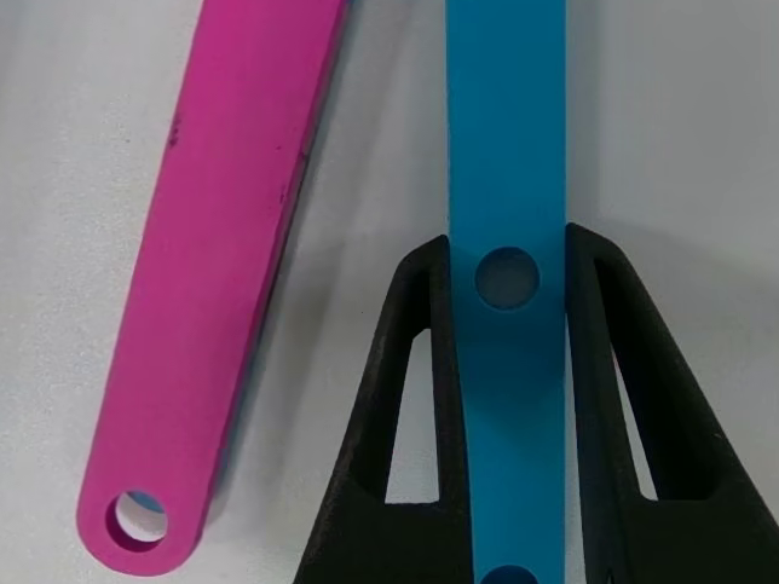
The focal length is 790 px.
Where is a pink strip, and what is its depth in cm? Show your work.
Location: (235, 200)
Endpoints: (156, 185), (291, 220)
Size in pixels = sqrt((291 - 156)**2 + (220 - 185)**2) = 139 px
Real size ~ 2.0 cm
Depth = focal length * real size / size in pixels = 790 * 2.0 / 139 = 11.4 cm
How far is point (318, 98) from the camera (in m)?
0.118
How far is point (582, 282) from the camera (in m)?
0.113
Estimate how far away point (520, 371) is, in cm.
12.2
